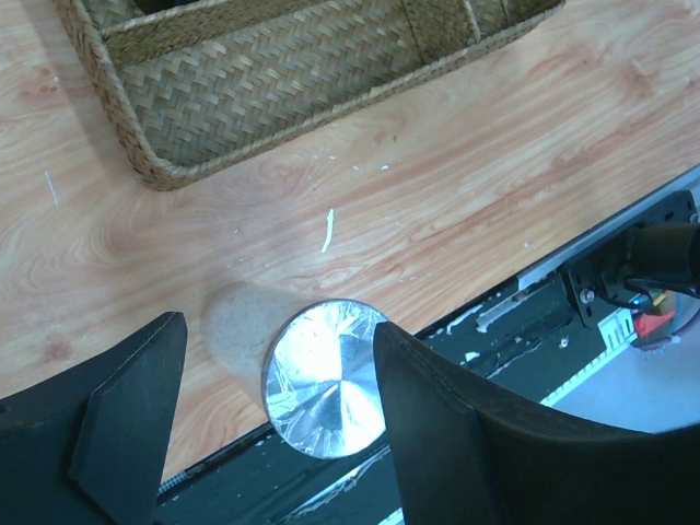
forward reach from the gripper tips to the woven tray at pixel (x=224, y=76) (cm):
23.4
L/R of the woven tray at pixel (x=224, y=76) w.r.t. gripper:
left
